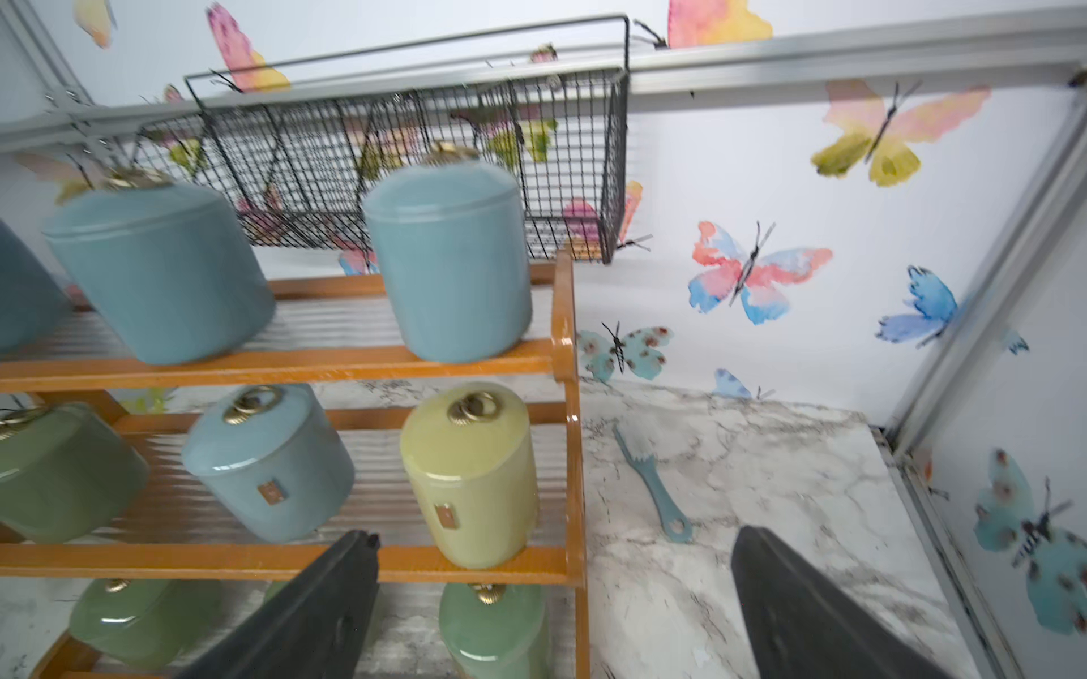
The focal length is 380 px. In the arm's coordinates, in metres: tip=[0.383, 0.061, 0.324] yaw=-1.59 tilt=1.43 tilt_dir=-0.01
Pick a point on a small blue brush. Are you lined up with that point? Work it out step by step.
Small blue brush: pixel (647, 469)
Spot straight below the gripper: below the image
Error right in the image ≈ 0.102 m
Error up in the image ≈ 0.255 m
Image right, in the arm's axes = (cos(yaw), sin(yaw)) = (cos(-1.59), sin(-1.59)) = (-0.019, -1.000)
Image up, in the arm's axes = (-sin(yaw), cos(yaw)) = (1.000, -0.019)
Move = error right × image right + error up × image up = 0.102 × (-0.019, -1.000) + 0.255 × (1.000, -0.019) = (0.253, -0.107) m
Target = tip + move = (0.383, 0.061) + (0.253, -0.107) = (0.636, -0.046) m
Distance to move = √(0.253² + (-0.107)²) = 0.275 m
Lined up (within 0.02 m)? 0.275 ≥ 0.02, so no
